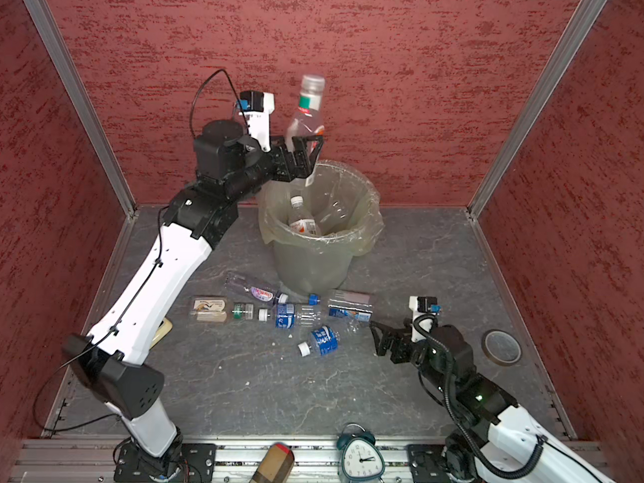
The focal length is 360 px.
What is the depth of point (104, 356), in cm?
49.4
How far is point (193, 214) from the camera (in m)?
0.50
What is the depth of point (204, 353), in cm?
91.7
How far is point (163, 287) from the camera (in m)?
0.46
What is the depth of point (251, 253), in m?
1.12
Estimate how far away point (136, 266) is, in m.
1.10
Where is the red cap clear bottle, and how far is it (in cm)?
(333, 211), 97.2 cm
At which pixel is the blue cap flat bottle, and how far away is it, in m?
(357, 305), 0.996 m
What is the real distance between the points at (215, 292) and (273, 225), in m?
0.34
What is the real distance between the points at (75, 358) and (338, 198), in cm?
72.3
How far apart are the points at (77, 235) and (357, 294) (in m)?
0.78
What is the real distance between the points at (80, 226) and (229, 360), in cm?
54.8
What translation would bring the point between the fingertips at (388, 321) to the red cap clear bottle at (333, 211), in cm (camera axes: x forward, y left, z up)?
14.4, 10.7, 26.3
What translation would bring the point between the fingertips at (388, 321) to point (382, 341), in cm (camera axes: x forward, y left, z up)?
-9.3, 3.7, -1.9
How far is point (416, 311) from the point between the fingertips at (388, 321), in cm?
11.3
